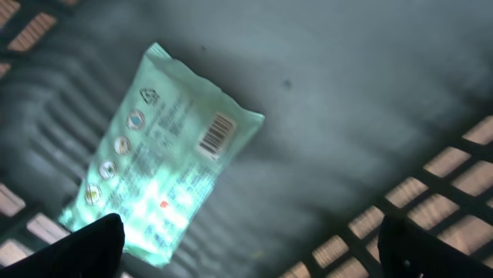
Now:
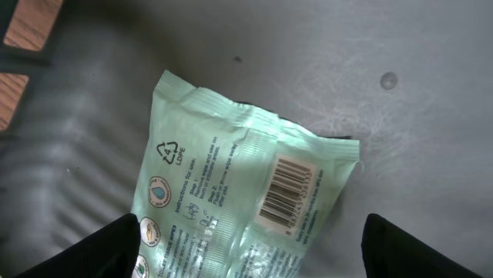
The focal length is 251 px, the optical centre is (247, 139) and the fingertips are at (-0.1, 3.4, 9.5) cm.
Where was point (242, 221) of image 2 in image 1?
[187, 147]
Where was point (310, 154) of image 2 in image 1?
[234, 116]
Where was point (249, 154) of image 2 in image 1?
[200, 107]
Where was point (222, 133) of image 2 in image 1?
[186, 91]
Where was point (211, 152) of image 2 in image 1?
[177, 102]
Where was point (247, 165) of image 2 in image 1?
[198, 114]
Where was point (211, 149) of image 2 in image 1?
[177, 100]
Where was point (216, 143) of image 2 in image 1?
[181, 97]
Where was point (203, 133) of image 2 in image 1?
[174, 89]
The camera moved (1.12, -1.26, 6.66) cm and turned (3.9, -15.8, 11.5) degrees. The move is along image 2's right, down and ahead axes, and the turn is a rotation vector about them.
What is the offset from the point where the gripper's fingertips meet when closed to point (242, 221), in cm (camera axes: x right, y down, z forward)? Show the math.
In image 1: (187, 147)
Lens distortion: small
Without the rotation = (187, 147) rotated by (-3.9, 15.8, -11.5) degrees = (261, 168)
Disparity in y = 168 - 221 = -53 px
Pixels from centre = 168 - 139 = 29 px
Depth = (focal length * move down - pixels from centre * move ahead) / disparity = (251 * (-1.26) - 29 * 6.66) / (-53) = (-316.26 - 193.14) / (-53) = -509.4 / (-53) = 9.6 cm
Right of the camera = (x - centre x) * depth / focal length = (242 - 247) * 9.6 / 251 = -0.2 cm
Down from the camera = (y - centre y) * depth / focal length = (221 - 139) * 9.6 / 251 = 3.1 cm
Offset = (right, down, depth) - fingertips = (-0.2, 3.1, 9.6) - (-0.1, 3.4, 9.5) = (-0.1, -0.3, 0.1) cm
Between the fingers? yes
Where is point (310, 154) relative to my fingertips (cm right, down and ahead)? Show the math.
In image 1: (234, 116)
Lens distortion: small
Without the rotation = (234, 116) rotated by (-3.9, 15.8, -11.5) degrees = (301, 129)
Disparity in y = 129 - 154 = -25 px
Pixels from centre = 129 - 139 = -10 px
Depth = (focal length * move down - pixels from centre * move ahead) / disparity = (251 * (-1.26) - (-10) * 6.66) / (-25) = (-316.26 - (-66.6)) / (-25) = -249.66 / (-25) = 10.0 cm
Right of the camera = (x - centre x) * depth / focal length = (310 - 247) * 10.0 / 251 = 2.5 cm
Down from the camera = (y - centre y) * depth / focal length = (154 - 139) * 10.0 / 251 = 0.6 cm
Offset = (right, down, depth) - fingertips = (2.5, 0.6, 10.0) - (-0.1, 3.4, 9.5) = (2.6, -2.8, 0.5) cm
Between the fingers? no
